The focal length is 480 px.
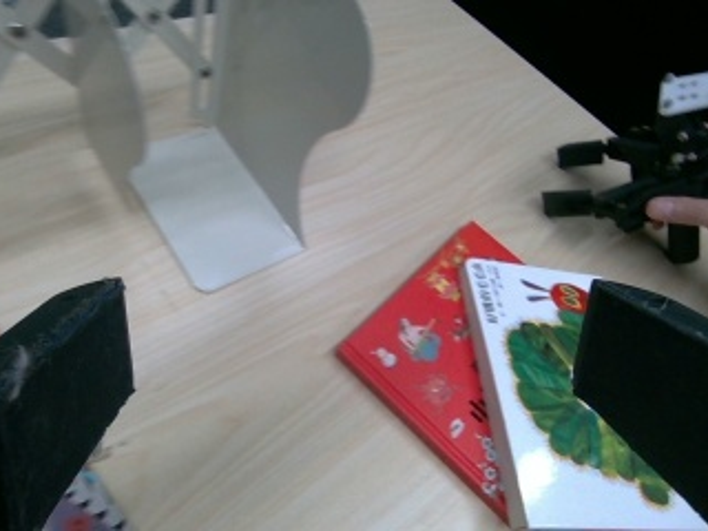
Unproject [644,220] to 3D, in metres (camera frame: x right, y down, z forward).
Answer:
(0.243, -0.038, 0.426)

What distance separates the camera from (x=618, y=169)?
0.536 metres

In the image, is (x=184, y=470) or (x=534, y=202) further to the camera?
(x=534, y=202)

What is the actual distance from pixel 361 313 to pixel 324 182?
120mm

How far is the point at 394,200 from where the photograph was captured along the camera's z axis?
0.407 metres

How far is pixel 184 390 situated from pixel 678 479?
24.3cm

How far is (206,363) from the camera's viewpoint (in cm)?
27.9

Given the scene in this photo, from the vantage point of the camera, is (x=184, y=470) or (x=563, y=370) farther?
(x=563, y=370)

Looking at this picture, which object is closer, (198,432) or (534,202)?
(198,432)

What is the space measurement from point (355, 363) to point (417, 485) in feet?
0.255

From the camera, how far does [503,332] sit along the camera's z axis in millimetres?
333

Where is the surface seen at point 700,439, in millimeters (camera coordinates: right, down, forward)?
(49, 25, 73)

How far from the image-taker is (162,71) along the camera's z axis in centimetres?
40.8

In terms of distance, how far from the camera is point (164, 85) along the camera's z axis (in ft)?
1.309

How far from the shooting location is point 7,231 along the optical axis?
0.284 meters

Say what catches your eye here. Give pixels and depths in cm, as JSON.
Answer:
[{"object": "white metal L-shaped bookend", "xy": [251, 142], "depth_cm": 34.3}]

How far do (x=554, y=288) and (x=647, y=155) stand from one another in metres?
0.166

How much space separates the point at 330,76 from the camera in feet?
0.836
